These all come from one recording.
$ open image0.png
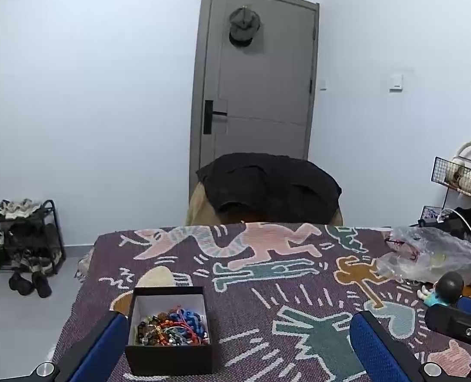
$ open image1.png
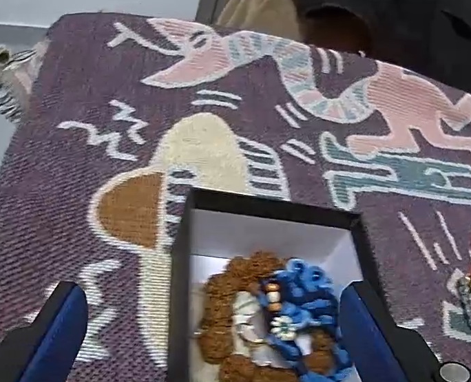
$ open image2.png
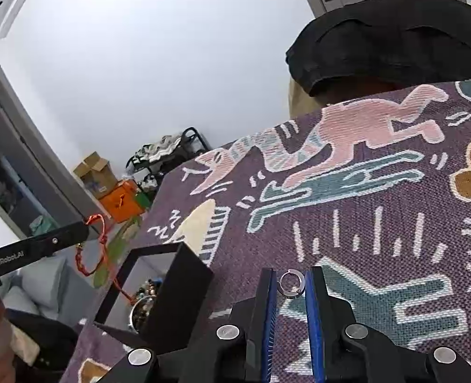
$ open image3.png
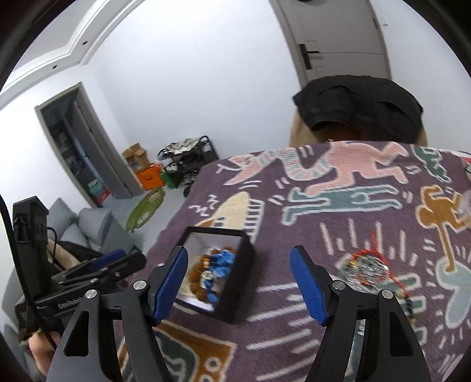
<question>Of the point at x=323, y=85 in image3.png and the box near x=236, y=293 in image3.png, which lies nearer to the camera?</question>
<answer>For the point at x=323, y=85 in image3.png versus the box near x=236, y=293 in image3.png, closer to the camera is the box near x=236, y=293 in image3.png.</answer>
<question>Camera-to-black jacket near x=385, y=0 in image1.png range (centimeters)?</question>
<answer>The black jacket near x=385, y=0 in image1.png lies at roughly 61.8 cm from the camera.</answer>
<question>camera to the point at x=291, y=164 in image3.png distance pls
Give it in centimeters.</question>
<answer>From the lens, the point at x=291, y=164 in image3.png is about 40.9 cm away.</answer>
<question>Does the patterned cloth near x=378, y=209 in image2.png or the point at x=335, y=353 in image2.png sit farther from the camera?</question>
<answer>Of the patterned cloth near x=378, y=209 in image2.png and the point at x=335, y=353 in image2.png, the one sitting further away is the patterned cloth near x=378, y=209 in image2.png.</answer>
